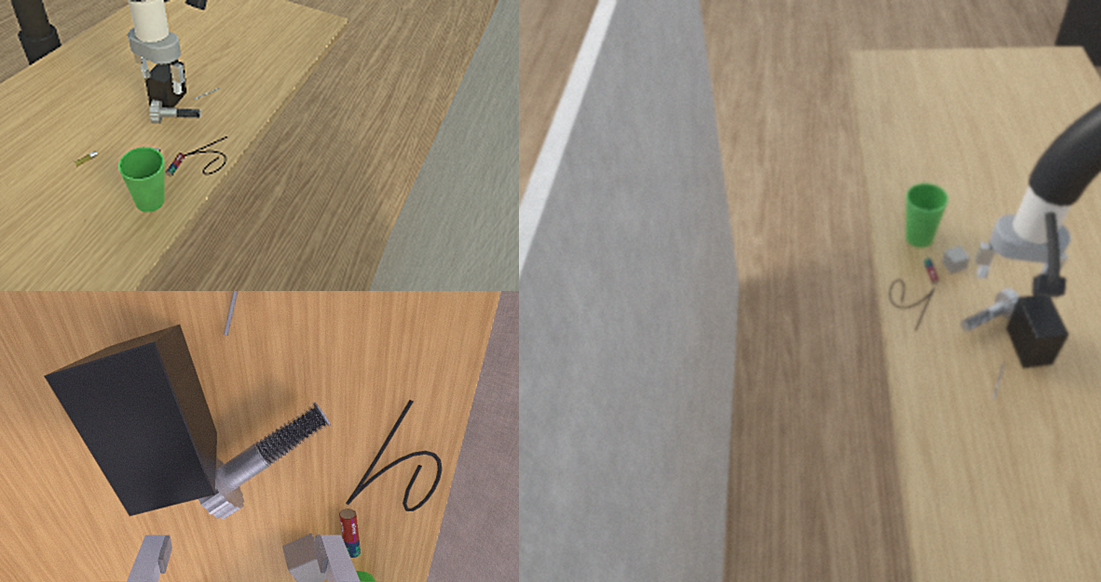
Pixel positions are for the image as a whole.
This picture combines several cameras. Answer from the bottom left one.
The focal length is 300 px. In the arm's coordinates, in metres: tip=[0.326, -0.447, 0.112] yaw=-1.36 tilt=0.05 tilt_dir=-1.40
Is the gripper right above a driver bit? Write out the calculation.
Driver bit: at (235, 292)
Going straight down, the gripper lands at: (237, 478)
Error right in the picture ~ 0.002 m
Error up in the picture ~ 0.109 m
Picture right, in the arm's axes = (cos(yaw), sin(yaw)) = (cos(-1.36), sin(-1.36)) = (0.209, -0.978)
Picture up, in the arm's axes = (-sin(yaw), cos(yaw)) = (0.978, 0.209)
Move = error right * picture right + error up * picture up = 0.002 * (0.209, -0.978) + 0.109 * (0.978, 0.209) = (0.107, 0.021) m
New position = tip + move = (0.326, -0.447) + (0.107, 0.021) = (0.433, -0.426) m
Length of the move = sqrt(0.107**2 + 0.021**2) = 0.109 m
Lined up (within 0.02 m)? 0.109 >= 0.02, so no
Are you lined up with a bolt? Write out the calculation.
Bolt: at (259, 461)
Going straight down, the gripper lands at: (237, 478)
Error right in the picture ~ 0.015 m
Error up in the picture ~ 0.012 m
Picture right, in the arm's axes = (cos(yaw), sin(yaw)) = (cos(-1.36), sin(-1.36)) = (0.209, -0.978)
Picture up, in the arm's axes = (-sin(yaw), cos(yaw)) = (0.978, 0.209)
Move = error right * picture right + error up * picture up = 0.015 * (0.209, -0.978) + 0.012 * (0.978, 0.209) = (0.015, -0.012) m
New position = tip + move = (0.326, -0.447) + (0.015, -0.012) = (0.341, -0.459) m
Length of the move = sqrt(0.015**2 + (-0.012)**2) = 0.019 m
Lined up (within 0.02 m)? 0.019 < 0.02, so yes
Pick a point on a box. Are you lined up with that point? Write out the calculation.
Box: at (144, 419)
Going straight down, the gripper lands at: (237, 478)
Error right in the picture ~ -0.042 m
Error up in the picture ~ 0.062 m
Picture right, in the arm's axes = (cos(yaw), sin(yaw)) = (cos(-1.36), sin(-1.36)) = (0.209, -0.978)
Picture up, in the arm's axes = (-sin(yaw), cos(yaw)) = (0.978, 0.209)
Move = error right * picture right + error up * picture up = -0.042 * (0.209, -0.978) + 0.062 * (0.978, 0.209) = (0.052, 0.054) m
New position = tip + move = (0.326, -0.447) + (0.052, 0.054) = (0.378, -0.393) m
Length of the move = sqrt(0.052**2 + 0.054**2) = 0.075 m
Lined up (within 0.02 m)? 0.075 >= 0.02, so no
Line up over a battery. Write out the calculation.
Battery: at (350, 532)
Going straight down, the gripper lands at: (237, 478)
Error right in the picture ~ 0.100 m
Error up in the picture ~ -0.074 m
Picture right, in the arm's axes = (cos(yaw), sin(yaw)) = (cos(-1.36), sin(-1.36)) = (0.209, -0.978)
Picture up, in the arm's axes = (-sin(yaw), cos(yaw)) = (0.978, 0.209)
Move = error right * picture right + error up * picture up = 0.100 * (0.209, -0.978) + (-0.074) * (0.978, 0.209) = (-0.051, -0.113) m
New position = tip + move = (0.326, -0.447) + (-0.051, -0.113) = (0.275, -0.560) m
Length of the move = sqrt((-0.051)**2 + (-0.113)**2) = 0.124 m
Lined up before the move (within 0.02 m)? 0.124 >= 0.02, so no
